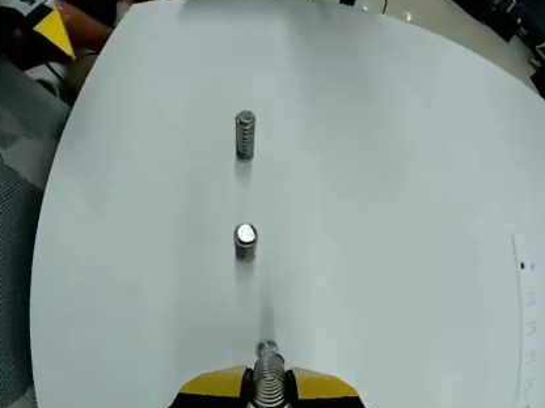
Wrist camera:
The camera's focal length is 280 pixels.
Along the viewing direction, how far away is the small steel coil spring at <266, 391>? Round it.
That's 9 centimetres.

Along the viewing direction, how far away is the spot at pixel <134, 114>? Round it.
That's 27 centimetres.

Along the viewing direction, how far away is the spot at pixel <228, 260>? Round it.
That's 22 centimetres.

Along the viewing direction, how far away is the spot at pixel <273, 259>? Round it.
That's 22 centimetres.

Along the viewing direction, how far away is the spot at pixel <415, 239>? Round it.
That's 25 centimetres.

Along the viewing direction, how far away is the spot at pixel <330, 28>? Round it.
That's 37 centimetres.

